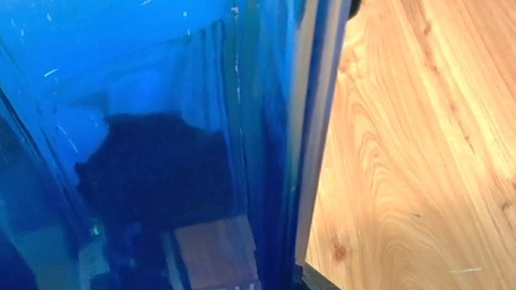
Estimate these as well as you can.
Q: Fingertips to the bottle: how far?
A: 9.6 cm
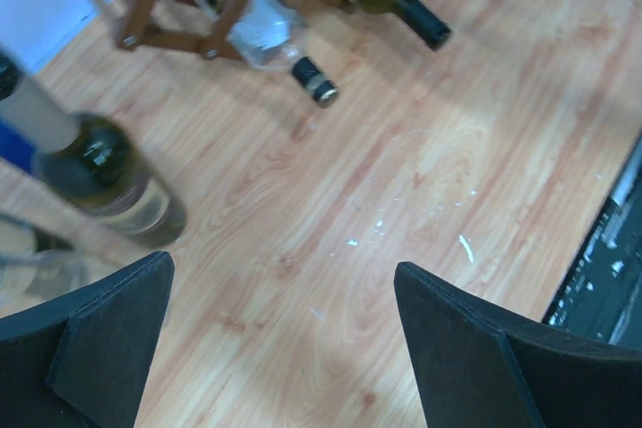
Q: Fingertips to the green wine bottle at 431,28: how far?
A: 40.5 cm
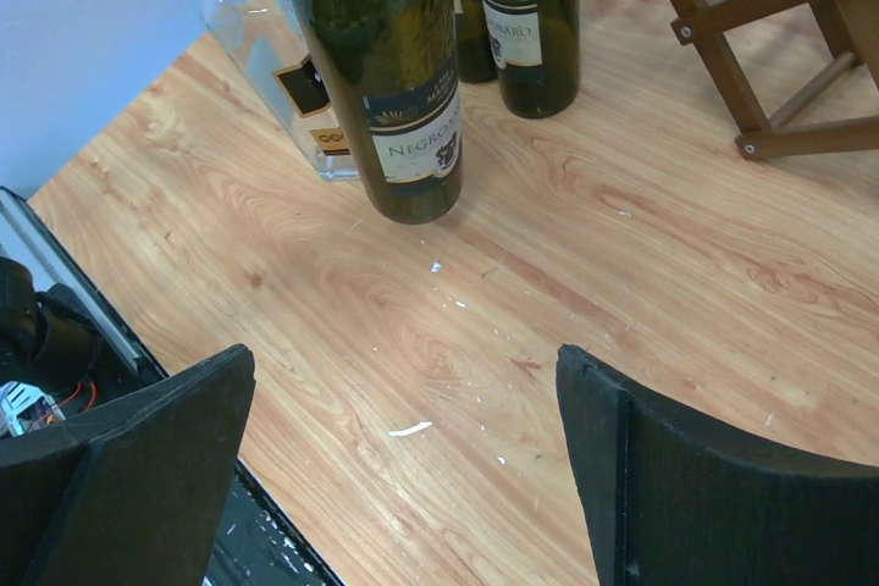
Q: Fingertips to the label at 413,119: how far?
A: 19.8 cm
